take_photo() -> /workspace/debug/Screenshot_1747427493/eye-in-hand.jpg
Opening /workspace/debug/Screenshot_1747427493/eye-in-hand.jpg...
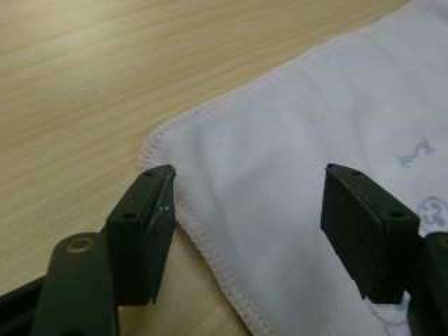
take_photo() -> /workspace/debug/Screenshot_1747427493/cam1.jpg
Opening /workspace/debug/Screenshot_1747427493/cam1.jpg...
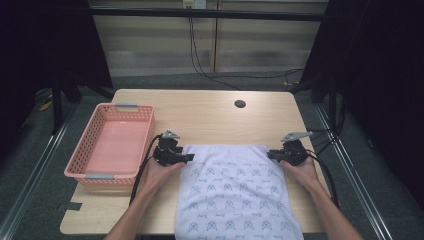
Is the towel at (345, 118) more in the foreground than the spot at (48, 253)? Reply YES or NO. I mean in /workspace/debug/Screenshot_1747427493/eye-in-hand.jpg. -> NO
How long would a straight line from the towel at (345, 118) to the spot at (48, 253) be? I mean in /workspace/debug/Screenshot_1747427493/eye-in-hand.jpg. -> 5.9 inches
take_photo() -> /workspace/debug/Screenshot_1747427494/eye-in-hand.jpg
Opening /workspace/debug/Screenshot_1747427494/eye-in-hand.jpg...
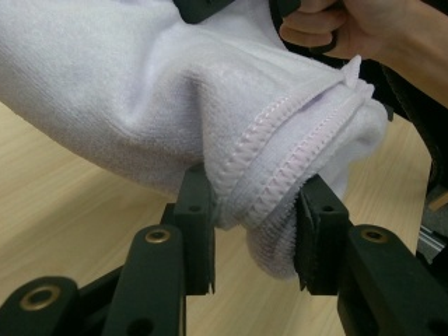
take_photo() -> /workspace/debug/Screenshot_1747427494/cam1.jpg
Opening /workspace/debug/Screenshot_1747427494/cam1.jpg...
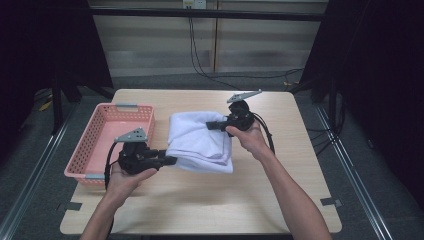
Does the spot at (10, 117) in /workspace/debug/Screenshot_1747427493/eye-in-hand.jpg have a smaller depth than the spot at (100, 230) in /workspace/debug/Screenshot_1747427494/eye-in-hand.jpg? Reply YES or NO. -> YES
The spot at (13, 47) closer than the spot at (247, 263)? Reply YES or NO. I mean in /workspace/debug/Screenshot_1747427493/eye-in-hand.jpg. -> NO
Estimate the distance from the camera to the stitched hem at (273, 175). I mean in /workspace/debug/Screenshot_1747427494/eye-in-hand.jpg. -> 3.4 inches
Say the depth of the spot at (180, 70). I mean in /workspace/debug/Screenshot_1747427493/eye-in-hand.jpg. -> 6.1 inches
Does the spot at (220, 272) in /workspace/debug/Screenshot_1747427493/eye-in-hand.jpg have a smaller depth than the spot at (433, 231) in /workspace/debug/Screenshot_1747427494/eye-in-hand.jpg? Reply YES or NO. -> YES
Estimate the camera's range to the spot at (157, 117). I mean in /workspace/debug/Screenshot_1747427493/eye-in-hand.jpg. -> 5.5 inches
